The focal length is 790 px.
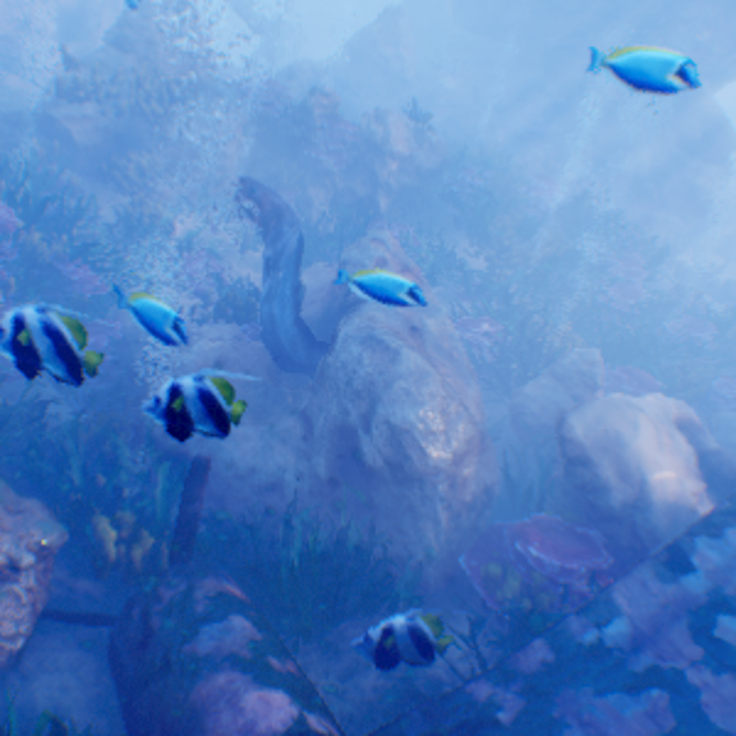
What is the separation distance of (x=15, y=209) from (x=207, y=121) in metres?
5.04

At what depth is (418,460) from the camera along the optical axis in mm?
9422

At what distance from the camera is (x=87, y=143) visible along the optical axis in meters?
16.3

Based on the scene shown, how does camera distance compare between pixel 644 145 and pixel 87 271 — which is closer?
pixel 87 271

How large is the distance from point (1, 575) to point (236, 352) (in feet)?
17.6

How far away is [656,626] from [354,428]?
397 cm

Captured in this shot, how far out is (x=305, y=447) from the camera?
10.1 m

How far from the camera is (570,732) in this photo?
6.74 m

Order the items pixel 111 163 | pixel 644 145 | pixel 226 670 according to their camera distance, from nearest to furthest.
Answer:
1. pixel 226 670
2. pixel 111 163
3. pixel 644 145

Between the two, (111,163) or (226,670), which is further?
(111,163)

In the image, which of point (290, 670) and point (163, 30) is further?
point (163, 30)

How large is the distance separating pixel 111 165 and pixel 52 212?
2.27 meters

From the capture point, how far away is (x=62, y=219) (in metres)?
14.2

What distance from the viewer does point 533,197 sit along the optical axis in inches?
789

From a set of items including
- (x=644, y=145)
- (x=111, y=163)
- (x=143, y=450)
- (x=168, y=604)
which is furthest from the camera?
(x=644, y=145)

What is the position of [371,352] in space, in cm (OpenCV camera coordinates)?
(2, -22, 994)

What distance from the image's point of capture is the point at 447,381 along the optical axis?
35.7ft

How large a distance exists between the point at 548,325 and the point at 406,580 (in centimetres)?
882

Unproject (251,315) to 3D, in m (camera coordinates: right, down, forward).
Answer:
(-1.98, -0.90, 13.03)

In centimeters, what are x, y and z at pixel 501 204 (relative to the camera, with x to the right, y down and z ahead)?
(319, -399, 1906)

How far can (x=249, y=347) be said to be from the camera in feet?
39.4

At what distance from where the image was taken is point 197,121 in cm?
1663

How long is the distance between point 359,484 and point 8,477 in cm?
430
